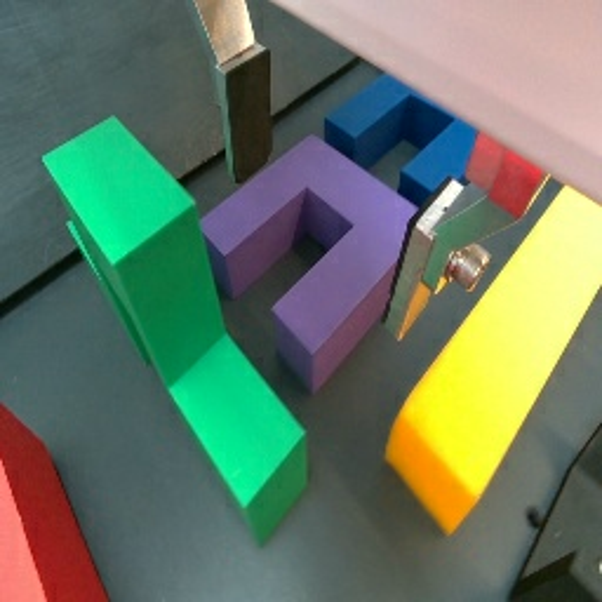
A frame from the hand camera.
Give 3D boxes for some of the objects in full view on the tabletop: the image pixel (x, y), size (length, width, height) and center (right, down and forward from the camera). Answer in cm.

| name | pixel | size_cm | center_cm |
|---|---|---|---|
| green block | [139, 231] | [10.9, 3.1, 10.0] | [-4.6, 1.5, 15.3] |

